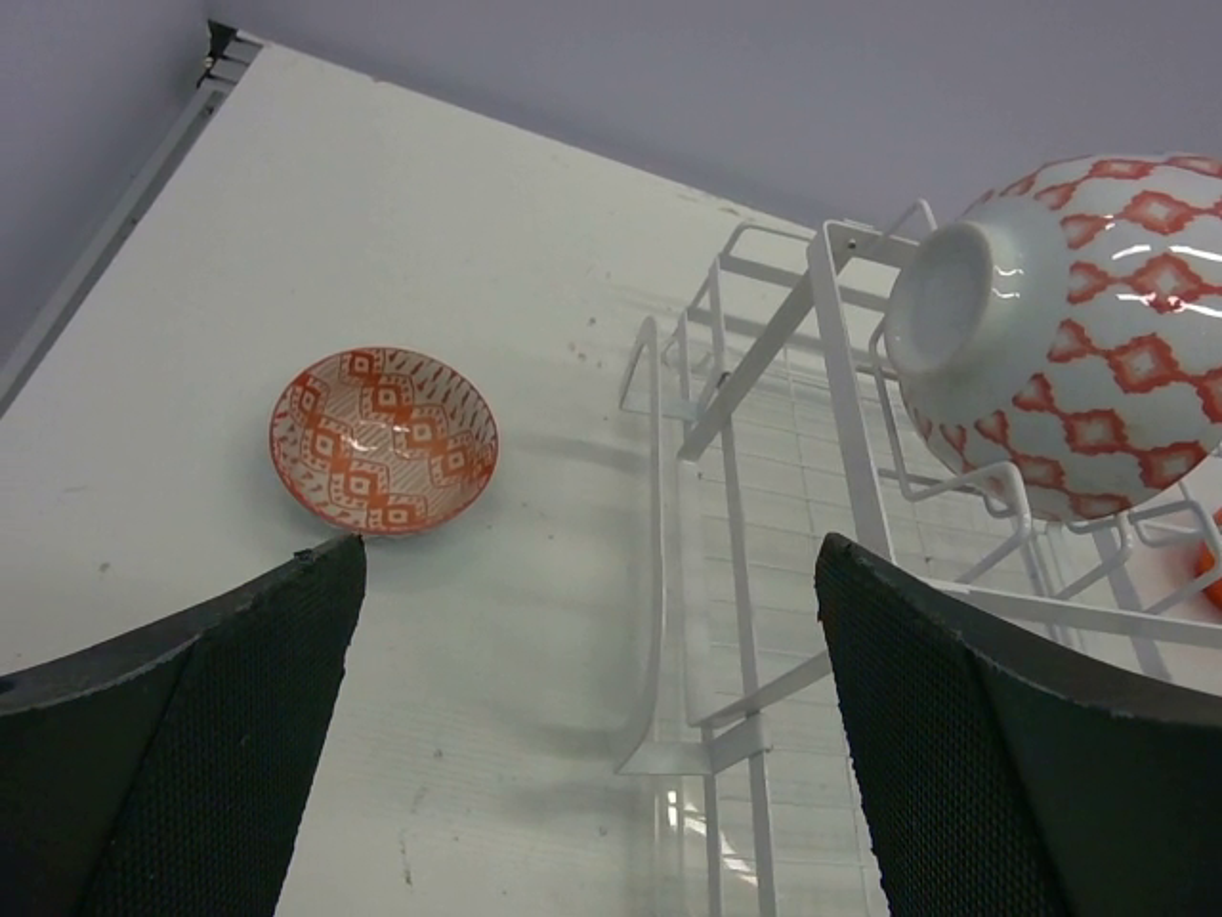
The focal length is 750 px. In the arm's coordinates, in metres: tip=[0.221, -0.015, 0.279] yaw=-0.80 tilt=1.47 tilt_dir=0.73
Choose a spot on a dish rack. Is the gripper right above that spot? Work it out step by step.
Dish rack: pixel (783, 444)
Where the gripper would land: (434, 824)
Offset right in the picture ≈ 0.220 m
Offset up in the picture ≈ 0.268 m
Picture right, in the arm's axes = (cos(yaw), sin(yaw)) = (cos(-0.80), sin(-0.80)) = (0.697, -0.717)
Picture up, in the arm's axes = (-sin(yaw), cos(yaw)) = (0.717, 0.697)
Move = offset right · picture right + offset up · picture up = 0.220 · (0.697, -0.717) + 0.268 · (0.717, 0.697) = (0.345, 0.029) m
Goal = tip + move = (0.221, -0.015) + (0.345, 0.029) = (0.566, 0.014) m
Distance to move = √(0.345² + 0.029²) = 0.346 m
Lined up (within 0.02 m)? 0.346 ≥ 0.02, so no
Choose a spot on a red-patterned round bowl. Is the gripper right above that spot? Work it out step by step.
Red-patterned round bowl: pixel (384, 438)
Where the gripper would land: (434, 824)
Offset right in the picture ≈ -0.059 m
Offset up in the picture ≈ 0.204 m
Picture right, in the arm's axes = (cos(yaw), sin(yaw)) = (cos(-0.80), sin(-0.80)) = (0.697, -0.717)
Picture up, in the arm's axes = (-sin(yaw), cos(yaw)) = (0.717, 0.697)
Move = offset right · picture right + offset up · picture up = -0.059 · (0.697, -0.717) + 0.204 · (0.717, 0.697) = (0.105, 0.184) m
Goal = tip + move = (0.221, -0.015) + (0.105, 0.184) = (0.326, 0.169) m
Distance to move = √(0.105² + 0.184²) = 0.212 m
Lined up (within 0.02 m)? 0.212 ≥ 0.02, so no
